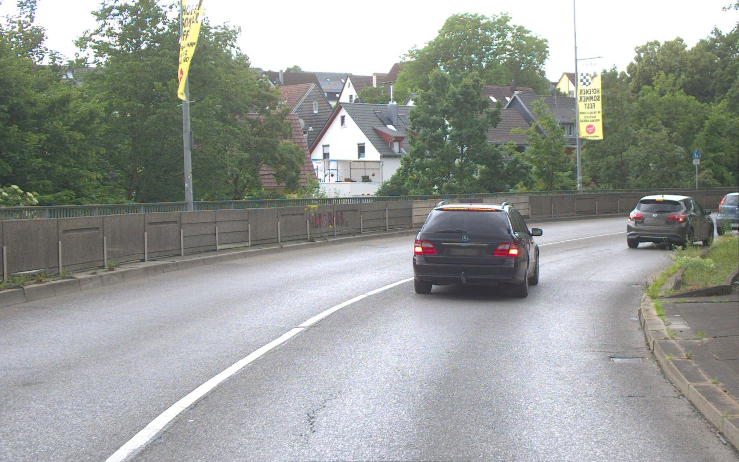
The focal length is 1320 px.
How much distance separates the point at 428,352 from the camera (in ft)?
44.5

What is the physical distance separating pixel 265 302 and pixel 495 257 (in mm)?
3495

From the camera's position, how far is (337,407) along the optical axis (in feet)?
32.1

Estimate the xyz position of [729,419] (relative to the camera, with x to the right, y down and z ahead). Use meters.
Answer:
(2.45, 1.29, 8.91)

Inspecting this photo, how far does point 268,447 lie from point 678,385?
4.57 meters

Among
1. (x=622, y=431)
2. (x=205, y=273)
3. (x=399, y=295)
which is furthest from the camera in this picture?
(x=205, y=273)

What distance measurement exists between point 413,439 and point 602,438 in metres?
1.30

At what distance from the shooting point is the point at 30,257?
1891 centimetres

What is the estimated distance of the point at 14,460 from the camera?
7755 mm

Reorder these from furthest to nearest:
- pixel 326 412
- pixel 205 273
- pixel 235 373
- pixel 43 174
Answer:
pixel 43 174
pixel 205 273
pixel 235 373
pixel 326 412

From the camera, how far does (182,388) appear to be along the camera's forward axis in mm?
10528

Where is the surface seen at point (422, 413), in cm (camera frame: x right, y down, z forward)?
(40, 135, 956)

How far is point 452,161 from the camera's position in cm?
6282

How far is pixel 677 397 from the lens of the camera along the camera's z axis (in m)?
10.6

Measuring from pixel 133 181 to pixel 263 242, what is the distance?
39.5 feet

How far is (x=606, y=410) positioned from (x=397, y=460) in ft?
8.45

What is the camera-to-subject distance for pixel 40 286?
60.0 ft

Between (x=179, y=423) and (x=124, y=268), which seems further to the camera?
(x=124, y=268)

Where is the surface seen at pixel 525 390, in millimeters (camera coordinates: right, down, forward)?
(1307, 1344, 10839)

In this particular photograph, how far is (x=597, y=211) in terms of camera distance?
185 ft

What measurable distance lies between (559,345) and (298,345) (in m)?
2.90

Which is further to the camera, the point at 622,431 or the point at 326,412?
the point at 326,412

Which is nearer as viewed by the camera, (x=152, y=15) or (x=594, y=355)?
(x=594, y=355)
